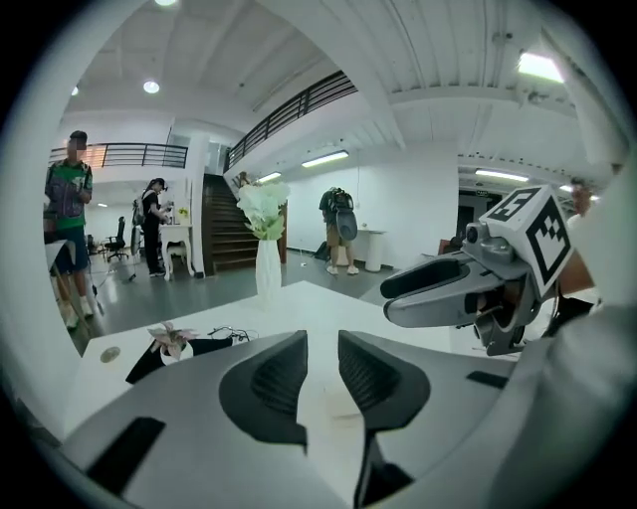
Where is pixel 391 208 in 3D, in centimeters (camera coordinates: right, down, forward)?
(137.4, -92.0, 264.8)

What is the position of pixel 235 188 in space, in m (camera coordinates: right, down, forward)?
(-2.711, -2.184, 4.219)

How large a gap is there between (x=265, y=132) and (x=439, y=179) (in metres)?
4.151

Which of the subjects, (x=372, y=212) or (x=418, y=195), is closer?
(x=418, y=195)

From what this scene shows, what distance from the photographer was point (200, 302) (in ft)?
4.214

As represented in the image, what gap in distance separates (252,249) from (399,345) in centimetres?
310.6

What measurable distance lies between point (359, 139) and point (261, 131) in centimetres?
279.6

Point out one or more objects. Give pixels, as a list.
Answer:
- case [343,401]

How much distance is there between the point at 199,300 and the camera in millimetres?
1309

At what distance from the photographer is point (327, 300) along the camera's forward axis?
52.8cm

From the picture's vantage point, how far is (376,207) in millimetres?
2817

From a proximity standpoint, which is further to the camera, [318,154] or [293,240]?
[293,240]

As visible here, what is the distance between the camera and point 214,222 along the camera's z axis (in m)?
2.832

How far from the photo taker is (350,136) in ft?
8.001

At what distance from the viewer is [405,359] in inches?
2.37

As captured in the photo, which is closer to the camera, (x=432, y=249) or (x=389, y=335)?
(x=389, y=335)

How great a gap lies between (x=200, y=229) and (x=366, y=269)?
283.7cm

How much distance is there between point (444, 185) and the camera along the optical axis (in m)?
2.033
